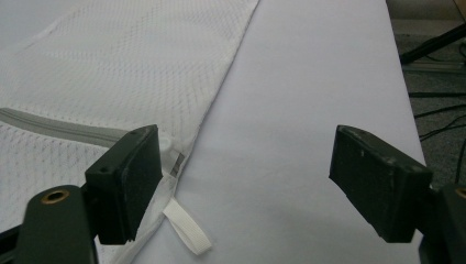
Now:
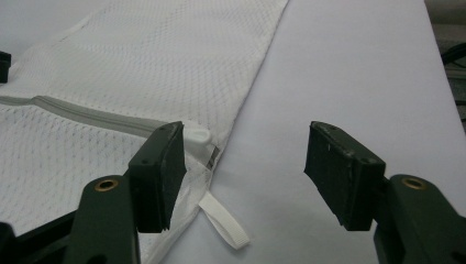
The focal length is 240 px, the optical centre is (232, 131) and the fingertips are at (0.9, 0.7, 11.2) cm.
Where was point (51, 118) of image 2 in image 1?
[10, 131]
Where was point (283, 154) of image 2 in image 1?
[248, 157]
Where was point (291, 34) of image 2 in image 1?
[260, 36]
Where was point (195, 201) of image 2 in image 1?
[159, 209]
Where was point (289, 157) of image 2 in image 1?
[253, 160]
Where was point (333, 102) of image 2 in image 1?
[300, 103]
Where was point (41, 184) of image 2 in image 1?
[2, 200]
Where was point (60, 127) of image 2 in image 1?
[21, 140]
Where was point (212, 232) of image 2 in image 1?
[176, 239]
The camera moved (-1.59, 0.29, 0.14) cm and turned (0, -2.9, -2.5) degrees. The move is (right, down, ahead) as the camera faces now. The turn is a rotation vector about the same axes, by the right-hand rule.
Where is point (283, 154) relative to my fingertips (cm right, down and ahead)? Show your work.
Match in image 1: (248, 157)
Lens distortion: small
Without the rotation = (248, 157) rotated by (0, 2.9, 2.5) degrees = (259, 158)
Disparity in x = 259 - 283 = -24 px
Pixels from centre = 259 - 232 = 27 px
Depth = (focal length * move right - pixels from centre * move ahead) / disparity = (240 * (-1.59) - 27 * 0.14) / (-24) = (-381.6 - 3.78) / (-24) = -385.38 / (-24) = 16.1 cm
Right of the camera = (x - centre x) * depth / focal length = (283 - 232) * 16.1 / 240 = 3.4 cm
Down from the camera = (y - centre y) * depth / focal length = (154 - 131) * 16.1 / 240 = 1.5 cm
From the fingertips = (right, down, depth) - fingertips = (3.4, 1.5, 16.1) - (0.9, 0.7, 11.2) = (2.5, 0.8, 4.9) cm
Between the fingers? no
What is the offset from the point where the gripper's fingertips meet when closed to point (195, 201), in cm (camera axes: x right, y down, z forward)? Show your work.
Match in image 1: (159, 209)
Lens distortion: small
Without the rotation = (159, 209) rotated by (0, 2.9, 2.5) degrees = (169, 205)
Disparity in x = 169 - 195 = -26 px
Pixels from centre = 169 - 232 = -63 px
Depth = (focal length * move right - pixels from centre * move ahead) / disparity = (240 * (-1.59) - (-63) * 0.14) / (-26) = (-381.6 - (-8.82)) / (-26) = -372.78 / (-26) = 14.3 cm
Right of the camera = (x - centre x) * depth / focal length = (195 - 232) * 14.3 / 240 = -2.2 cm
Down from the camera = (y - centre y) * depth / focal length = (201 - 131) * 14.3 / 240 = 4.2 cm
From the fingertips = (right, down, depth) - fingertips = (-2.2, 4.2, 14.3) - (0.9, 0.7, 11.2) = (-3.1, 3.5, 3.1) cm
Between the fingers? no
